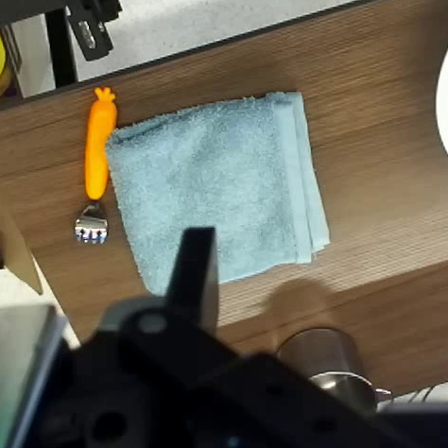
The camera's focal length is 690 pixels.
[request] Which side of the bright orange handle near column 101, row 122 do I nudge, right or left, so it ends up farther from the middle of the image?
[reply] right
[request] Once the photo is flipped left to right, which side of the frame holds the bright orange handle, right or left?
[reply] right
